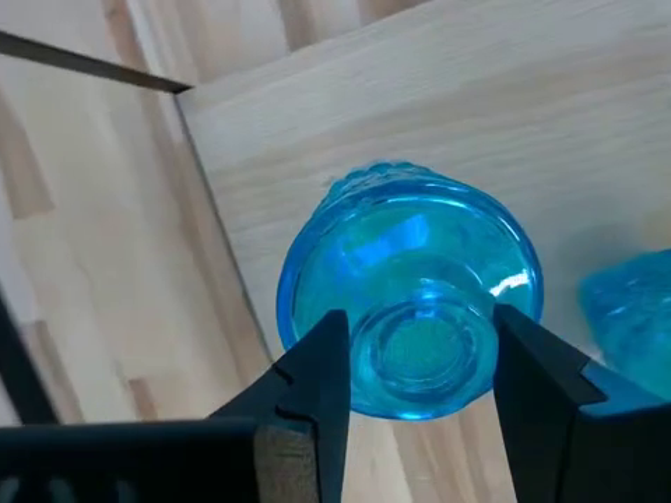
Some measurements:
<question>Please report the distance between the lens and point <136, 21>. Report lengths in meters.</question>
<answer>Approximately 0.281 m.</answer>
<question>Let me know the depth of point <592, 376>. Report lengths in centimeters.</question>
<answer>Approximately 6.7 cm.</answer>
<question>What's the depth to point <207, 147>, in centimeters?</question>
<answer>Approximately 24.2 cm.</answer>
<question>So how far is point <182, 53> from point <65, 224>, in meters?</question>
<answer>Approximately 0.140 m.</answer>
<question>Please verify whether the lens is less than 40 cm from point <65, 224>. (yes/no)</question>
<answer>Yes.</answer>
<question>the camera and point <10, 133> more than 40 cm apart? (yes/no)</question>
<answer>No.</answer>
